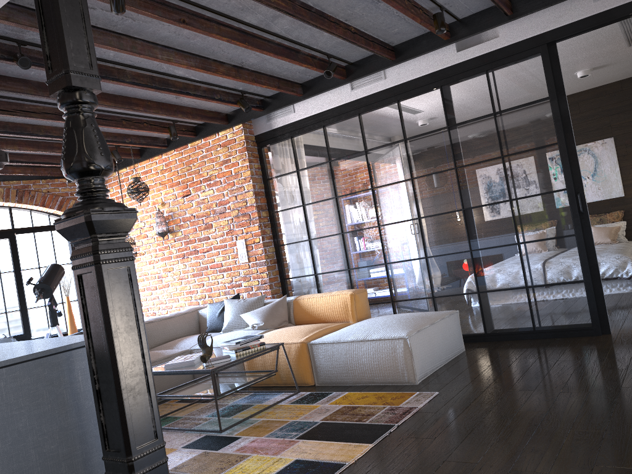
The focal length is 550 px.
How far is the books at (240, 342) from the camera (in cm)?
399.0
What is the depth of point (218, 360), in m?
3.723
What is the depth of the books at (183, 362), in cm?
396.3
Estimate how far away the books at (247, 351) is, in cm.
398.6
